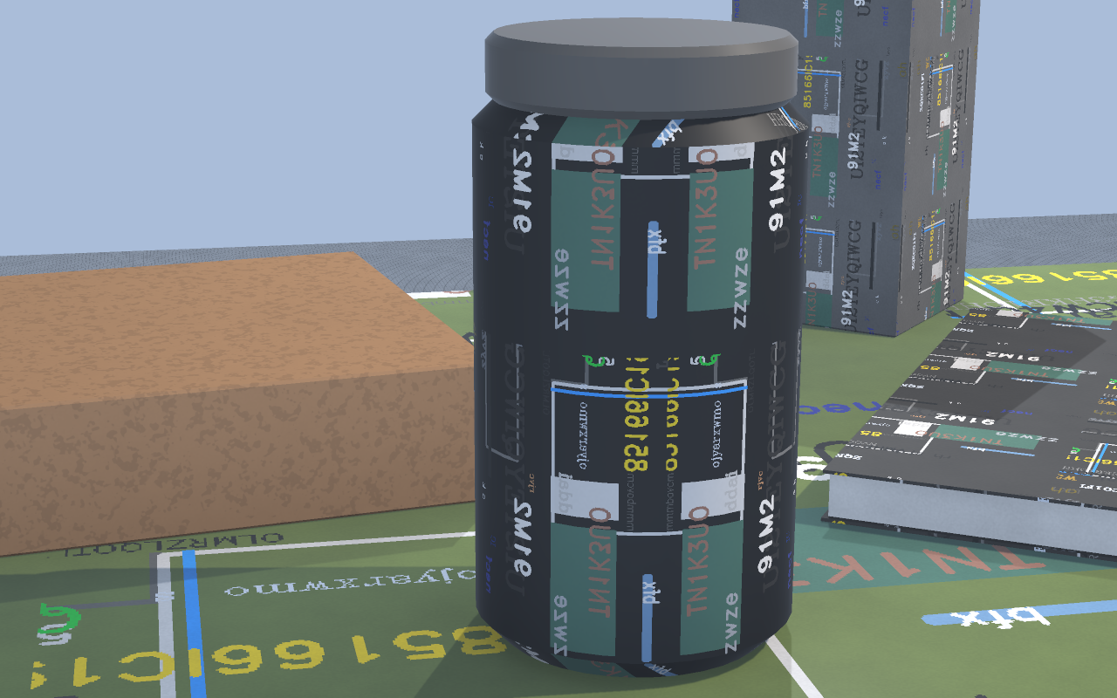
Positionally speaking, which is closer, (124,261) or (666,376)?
(666,376)

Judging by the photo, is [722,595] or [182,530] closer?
[722,595]

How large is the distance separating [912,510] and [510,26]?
181 mm

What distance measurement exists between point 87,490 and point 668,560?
0.563ft

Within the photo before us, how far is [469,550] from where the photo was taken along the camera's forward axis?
0.519 meters

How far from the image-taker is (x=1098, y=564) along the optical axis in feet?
1.675

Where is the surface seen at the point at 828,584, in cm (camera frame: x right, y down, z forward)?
(6.8, 5.9, 49.6)

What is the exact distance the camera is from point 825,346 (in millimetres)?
724

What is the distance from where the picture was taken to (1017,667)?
0.447 meters

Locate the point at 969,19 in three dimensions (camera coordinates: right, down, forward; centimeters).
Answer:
(15.8, -12.7, 75.7)

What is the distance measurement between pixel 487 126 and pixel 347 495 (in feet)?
0.496

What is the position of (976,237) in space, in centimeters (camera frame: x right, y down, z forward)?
(112.7, -30.0, 529.8)

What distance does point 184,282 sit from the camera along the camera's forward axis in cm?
64.1

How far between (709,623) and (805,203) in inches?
3.76

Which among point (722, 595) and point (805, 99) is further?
point (805, 99)

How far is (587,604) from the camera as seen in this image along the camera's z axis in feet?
1.418

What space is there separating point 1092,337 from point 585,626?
1.019ft

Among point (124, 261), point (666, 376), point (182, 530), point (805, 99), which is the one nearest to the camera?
point (666, 376)

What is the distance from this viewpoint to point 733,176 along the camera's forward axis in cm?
41.1

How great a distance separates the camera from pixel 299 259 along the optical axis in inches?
26.60

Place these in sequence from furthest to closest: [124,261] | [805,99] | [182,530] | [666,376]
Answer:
1. [124,261]
2. [805,99]
3. [182,530]
4. [666,376]

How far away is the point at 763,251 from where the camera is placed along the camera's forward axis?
0.420 m

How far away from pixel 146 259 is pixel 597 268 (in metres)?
4.710
